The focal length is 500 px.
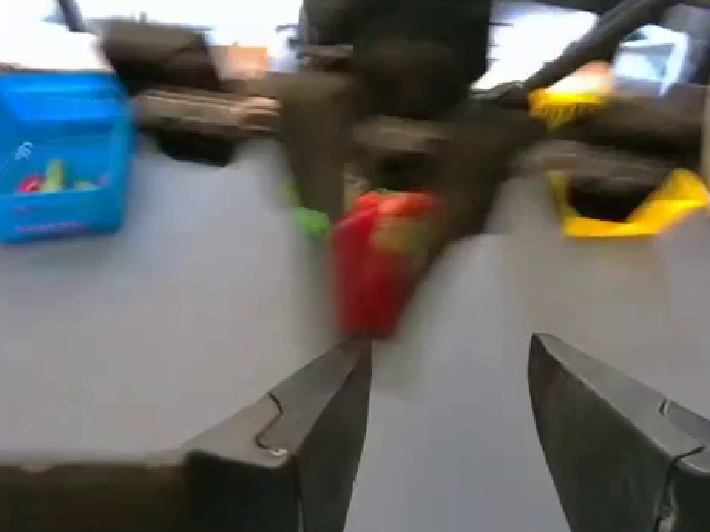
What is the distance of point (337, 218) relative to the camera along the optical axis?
5.28 inches

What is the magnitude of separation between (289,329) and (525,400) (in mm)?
173

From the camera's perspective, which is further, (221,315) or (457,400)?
(221,315)

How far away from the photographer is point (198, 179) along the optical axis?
0.461 m

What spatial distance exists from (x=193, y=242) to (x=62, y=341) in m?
0.113

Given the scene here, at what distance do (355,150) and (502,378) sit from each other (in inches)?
9.94

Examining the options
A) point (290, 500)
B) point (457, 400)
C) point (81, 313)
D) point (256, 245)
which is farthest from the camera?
point (256, 245)

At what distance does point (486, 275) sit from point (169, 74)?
29.7cm

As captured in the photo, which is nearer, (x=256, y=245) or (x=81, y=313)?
(x=81, y=313)

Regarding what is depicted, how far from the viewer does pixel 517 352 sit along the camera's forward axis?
1.164 feet

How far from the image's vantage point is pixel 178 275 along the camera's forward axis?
0.393 metres

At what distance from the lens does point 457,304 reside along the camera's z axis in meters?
0.381

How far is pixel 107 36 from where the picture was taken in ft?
0.484

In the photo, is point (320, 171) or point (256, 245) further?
point (256, 245)

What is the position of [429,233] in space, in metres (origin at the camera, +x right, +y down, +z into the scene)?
(0.019, -0.008, 0.125)

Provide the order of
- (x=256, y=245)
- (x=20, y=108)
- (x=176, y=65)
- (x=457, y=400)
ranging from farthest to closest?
(x=20, y=108)
(x=256, y=245)
(x=457, y=400)
(x=176, y=65)

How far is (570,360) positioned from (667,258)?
410 millimetres

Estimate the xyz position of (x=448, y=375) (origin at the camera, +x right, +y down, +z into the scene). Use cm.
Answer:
(6.5, 7.6, 34.3)

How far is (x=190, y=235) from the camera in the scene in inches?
16.52

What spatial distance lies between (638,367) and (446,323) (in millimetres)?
145

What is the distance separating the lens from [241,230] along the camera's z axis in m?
0.423

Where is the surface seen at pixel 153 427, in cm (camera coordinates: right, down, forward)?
(-12.2, 9.9, 31.9)

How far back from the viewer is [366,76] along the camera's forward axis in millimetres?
149
